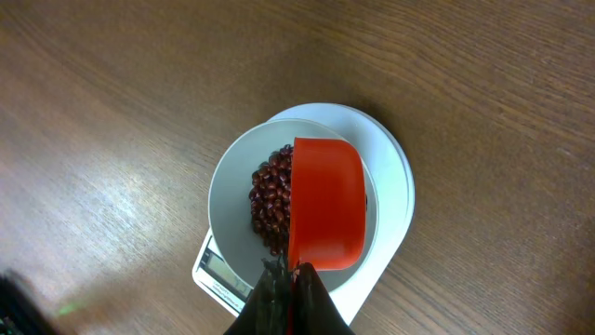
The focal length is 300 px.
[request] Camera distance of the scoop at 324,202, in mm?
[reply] 116 millimeters
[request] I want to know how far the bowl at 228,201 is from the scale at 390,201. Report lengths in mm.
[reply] 121 millimeters
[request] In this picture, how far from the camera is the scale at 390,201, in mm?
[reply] 221 millimeters
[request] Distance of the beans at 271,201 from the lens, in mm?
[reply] 241 millimeters
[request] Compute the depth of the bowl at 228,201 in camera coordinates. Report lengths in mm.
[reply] 230 millimeters
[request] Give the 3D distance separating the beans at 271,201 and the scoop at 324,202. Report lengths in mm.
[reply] 130 millimeters
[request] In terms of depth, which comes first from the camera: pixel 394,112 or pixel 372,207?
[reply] pixel 372,207
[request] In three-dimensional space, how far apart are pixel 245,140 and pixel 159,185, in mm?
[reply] 180 millimeters
